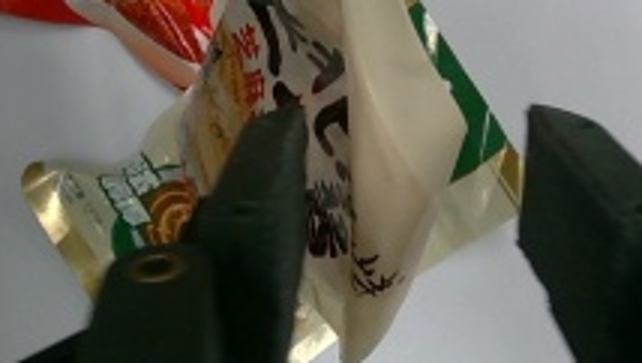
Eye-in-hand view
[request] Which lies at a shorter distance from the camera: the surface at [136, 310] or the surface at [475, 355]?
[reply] the surface at [136, 310]
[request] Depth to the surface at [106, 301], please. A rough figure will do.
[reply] 67 millimetres
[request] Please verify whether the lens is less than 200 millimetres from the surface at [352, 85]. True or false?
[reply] true
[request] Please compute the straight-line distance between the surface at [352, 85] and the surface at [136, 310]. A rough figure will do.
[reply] 38 millimetres
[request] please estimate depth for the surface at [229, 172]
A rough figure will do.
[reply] 83 millimetres
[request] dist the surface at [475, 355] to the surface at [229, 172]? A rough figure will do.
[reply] 232 millimetres
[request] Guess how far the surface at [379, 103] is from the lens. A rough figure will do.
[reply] 84 millimetres
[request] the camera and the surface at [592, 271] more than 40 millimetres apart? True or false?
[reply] true
